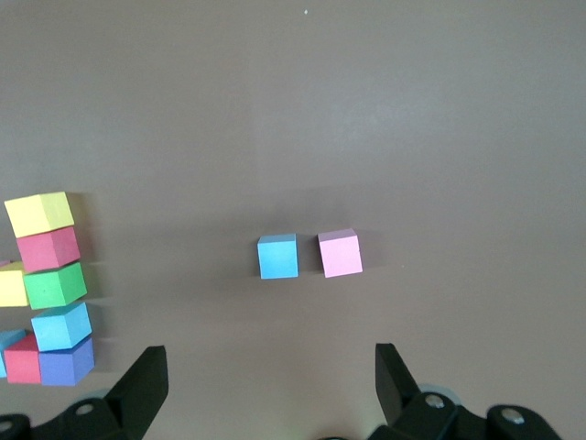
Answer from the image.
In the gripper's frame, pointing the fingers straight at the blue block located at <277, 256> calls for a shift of 1 centimetre left and 4 centimetres down.
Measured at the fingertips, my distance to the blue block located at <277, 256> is 41 centimetres.
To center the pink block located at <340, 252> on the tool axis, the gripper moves 9 centimetres right and 4 centimetres down.
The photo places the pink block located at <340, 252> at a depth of 56 centimetres.
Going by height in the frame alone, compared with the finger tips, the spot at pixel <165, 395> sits lower.
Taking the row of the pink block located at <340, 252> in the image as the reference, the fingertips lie below it.
